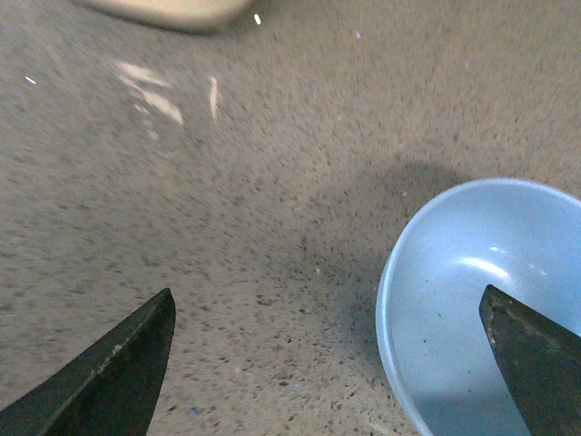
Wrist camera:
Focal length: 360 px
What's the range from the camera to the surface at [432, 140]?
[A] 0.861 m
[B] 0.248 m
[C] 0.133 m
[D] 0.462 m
B
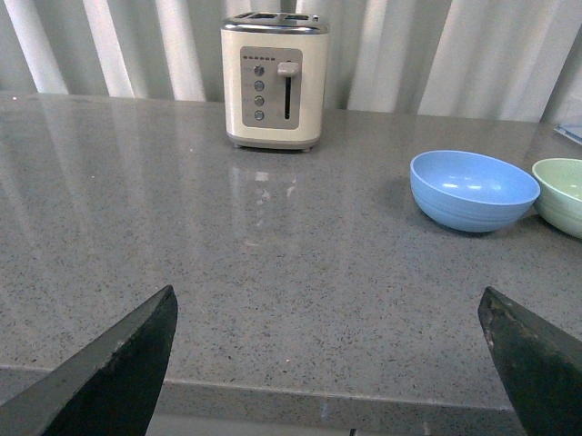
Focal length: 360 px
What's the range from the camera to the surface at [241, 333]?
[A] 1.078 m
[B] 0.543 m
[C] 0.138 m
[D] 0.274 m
D
